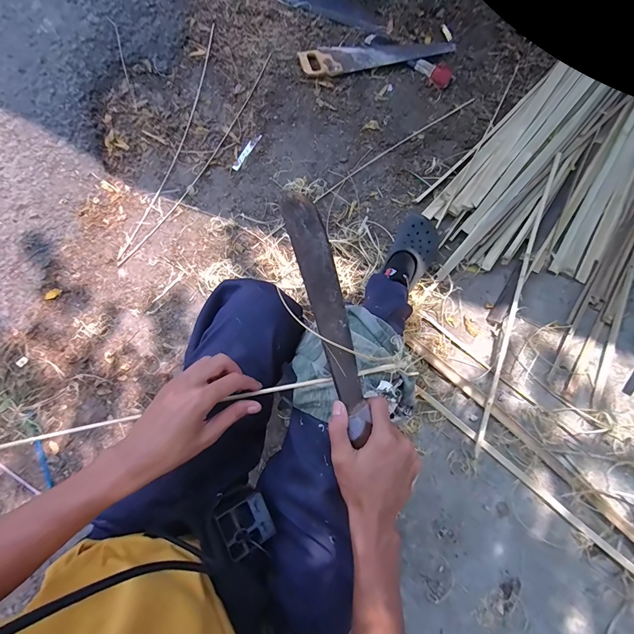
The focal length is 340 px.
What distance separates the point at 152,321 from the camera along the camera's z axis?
0.946 metres

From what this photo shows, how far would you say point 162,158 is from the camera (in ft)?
3.586

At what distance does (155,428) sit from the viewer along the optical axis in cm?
34.5

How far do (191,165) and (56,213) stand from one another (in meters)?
0.414

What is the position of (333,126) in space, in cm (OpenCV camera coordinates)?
(5.6, -63.8, 113.1)

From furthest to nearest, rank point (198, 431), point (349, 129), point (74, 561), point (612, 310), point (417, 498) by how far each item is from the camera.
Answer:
point (349, 129) → point (612, 310) → point (417, 498) → point (74, 561) → point (198, 431)

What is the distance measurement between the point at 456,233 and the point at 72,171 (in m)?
1.155

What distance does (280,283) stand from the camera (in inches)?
37.21

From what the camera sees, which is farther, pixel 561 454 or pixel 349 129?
pixel 349 129

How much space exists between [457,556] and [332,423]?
0.652 m

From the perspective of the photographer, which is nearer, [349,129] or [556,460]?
[556,460]

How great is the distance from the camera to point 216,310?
487 millimetres

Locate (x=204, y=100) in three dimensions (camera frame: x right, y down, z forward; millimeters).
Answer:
(-379, -731, 1140)

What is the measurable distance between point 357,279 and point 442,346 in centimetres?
29.3

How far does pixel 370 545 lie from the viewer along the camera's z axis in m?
0.354

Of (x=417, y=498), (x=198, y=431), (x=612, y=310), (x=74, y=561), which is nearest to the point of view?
(x=198, y=431)

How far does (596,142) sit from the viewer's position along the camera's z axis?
3.384ft

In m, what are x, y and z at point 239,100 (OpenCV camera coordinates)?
(-0.264, -0.736, 1.149)

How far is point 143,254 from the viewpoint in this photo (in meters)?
0.992

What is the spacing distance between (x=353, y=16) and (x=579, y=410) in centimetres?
147.7

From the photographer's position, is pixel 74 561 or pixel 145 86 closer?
pixel 74 561

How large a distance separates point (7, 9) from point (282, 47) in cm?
93.3

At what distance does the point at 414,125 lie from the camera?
1.130 meters
